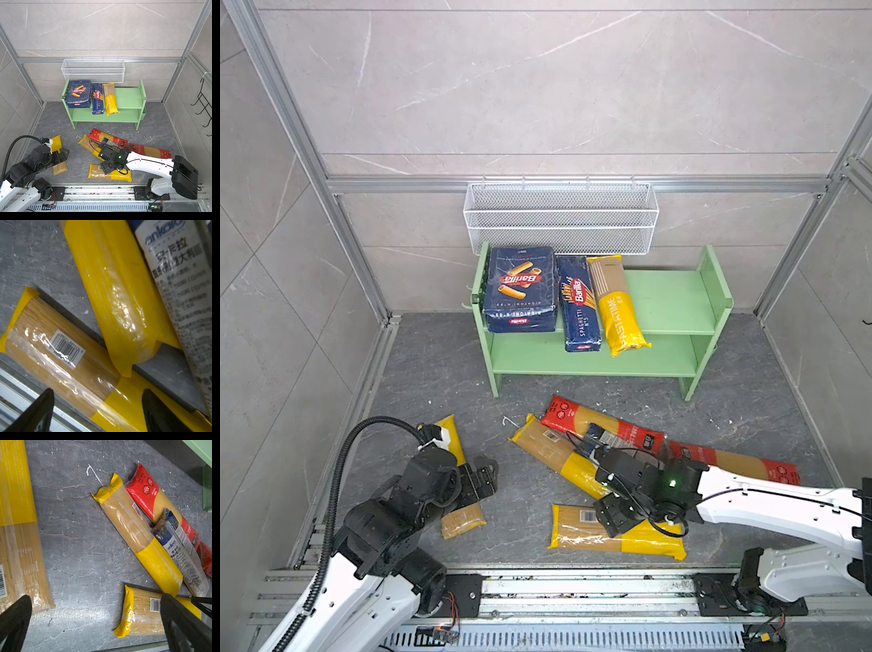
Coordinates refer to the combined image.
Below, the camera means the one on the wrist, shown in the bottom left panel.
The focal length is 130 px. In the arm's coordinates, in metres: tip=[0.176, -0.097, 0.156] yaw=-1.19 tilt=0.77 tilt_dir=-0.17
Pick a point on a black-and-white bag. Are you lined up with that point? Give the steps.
Black-and-white bag: pixel (183, 549)
Where the gripper would land if it went straight down: (55, 574)
Offset right in the image ~ 0.305 m
Offset up in the image ~ 0.041 m
Image right, in the arm's axes = (cos(yaw), sin(yaw)) = (cos(-1.19), sin(-1.19)) = (0.372, -0.928)
Image up, in the arm's axes = (-sin(yaw), cos(yaw)) = (0.928, 0.372)
Move = offset right * image right + offset up * image up = 0.305 * (0.372, -0.928) + 0.041 * (0.928, 0.372) = (0.152, -0.268) m
Goal = tip + move = (0.176, -0.097) + (0.152, -0.268) = (0.328, -0.365) m
Distance to move = sqrt(0.152**2 + (-0.268)**2) = 0.308 m
Lined up (within 0.02 m)? 0.308 >= 0.02, so no
